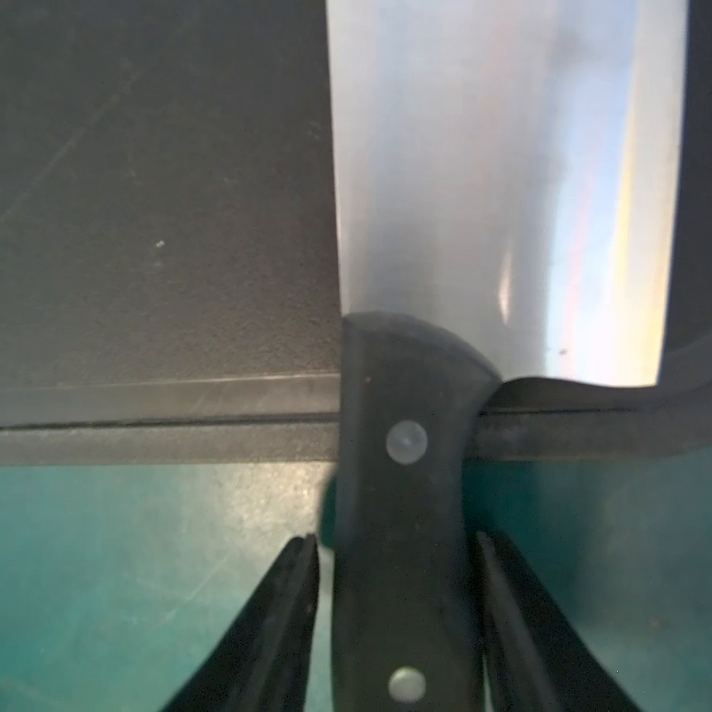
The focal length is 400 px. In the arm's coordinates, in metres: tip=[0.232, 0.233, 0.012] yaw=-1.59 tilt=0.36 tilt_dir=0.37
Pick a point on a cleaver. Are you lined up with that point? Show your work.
Cleaver: at (507, 110)
Where the gripper would land: (403, 580)
Error right in the image ≈ 0.018 m
Error up in the image ≈ 0.095 m
Image right, in the arm's axes = (cos(yaw), sin(yaw)) = (cos(-1.59), sin(-1.59)) = (-0.019, -1.000)
Image up, in the arm's axes = (-sin(yaw), cos(yaw)) = (1.000, -0.019)
Move = error right · image right + error up · image up = 0.018 · (-0.019, -1.000) + 0.095 · (1.000, -0.019) = (0.095, -0.020) m
New position = tip + move = (0.232, 0.233) + (0.095, -0.020) = (0.327, 0.213) m
Distance to move = √(0.095² + (-0.020)²) = 0.097 m
Lined up (within 0.02 m)? 0.097 ≥ 0.02, so no
